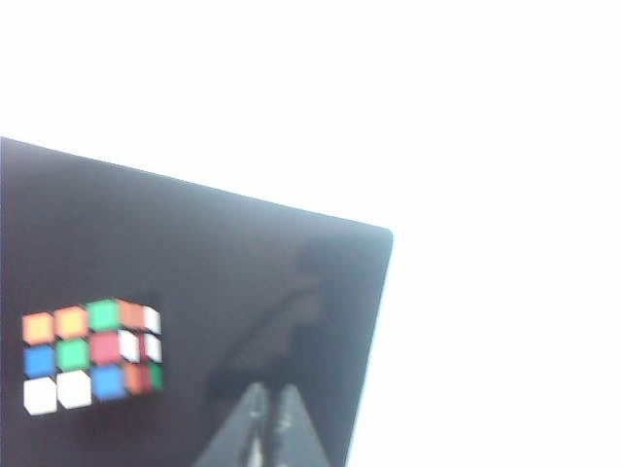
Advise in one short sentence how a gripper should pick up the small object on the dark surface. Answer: Grip it squarely across two opposite faces so its layers don't twist.
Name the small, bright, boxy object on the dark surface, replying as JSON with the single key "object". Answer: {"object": "Rubik's cube"}
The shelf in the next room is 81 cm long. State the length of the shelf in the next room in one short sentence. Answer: The shelf in the next room is 81 cm long.
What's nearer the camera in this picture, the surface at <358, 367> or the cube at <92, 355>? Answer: the cube at <92, 355>
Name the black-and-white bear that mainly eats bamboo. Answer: The giant panda
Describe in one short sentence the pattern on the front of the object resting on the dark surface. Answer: It has a three-by-three grid of orange, green, blue, red and white squares.
